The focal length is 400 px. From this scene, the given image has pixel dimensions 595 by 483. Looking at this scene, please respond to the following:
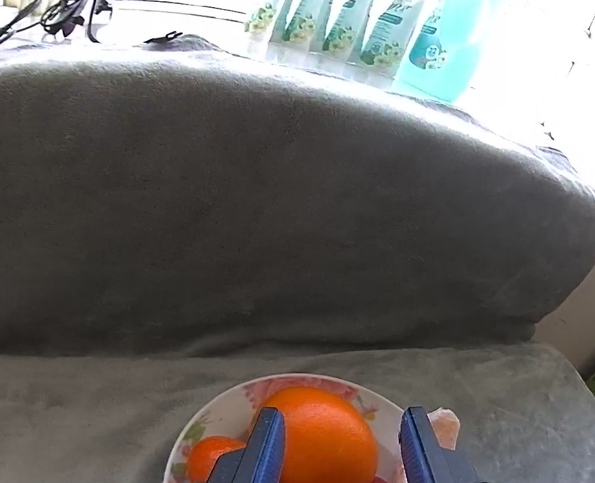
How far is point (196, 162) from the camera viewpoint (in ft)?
0.73

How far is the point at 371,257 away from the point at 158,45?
0.22 m

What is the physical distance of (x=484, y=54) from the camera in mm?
514

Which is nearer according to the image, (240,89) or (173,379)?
(240,89)

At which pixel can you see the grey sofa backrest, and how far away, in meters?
[220, 195], 0.240 meters

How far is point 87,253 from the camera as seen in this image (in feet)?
0.77

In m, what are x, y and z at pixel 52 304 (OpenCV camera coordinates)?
(-0.175, 0.036, 0.244)

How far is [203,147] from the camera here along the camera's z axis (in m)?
0.22

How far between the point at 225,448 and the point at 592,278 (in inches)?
20.29

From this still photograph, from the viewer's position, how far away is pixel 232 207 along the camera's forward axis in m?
0.25

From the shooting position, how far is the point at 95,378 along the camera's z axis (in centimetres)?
23.9

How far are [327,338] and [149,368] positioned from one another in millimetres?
150

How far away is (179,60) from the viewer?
20.4 cm

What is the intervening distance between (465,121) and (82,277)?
33.1 cm

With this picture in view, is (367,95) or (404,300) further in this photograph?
(404,300)

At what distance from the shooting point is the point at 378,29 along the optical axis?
575mm

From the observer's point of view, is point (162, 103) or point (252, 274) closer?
point (162, 103)

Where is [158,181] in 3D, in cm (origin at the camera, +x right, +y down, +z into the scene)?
(-8.1, -3.7, 22.3)

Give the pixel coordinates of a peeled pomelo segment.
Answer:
[446,422]
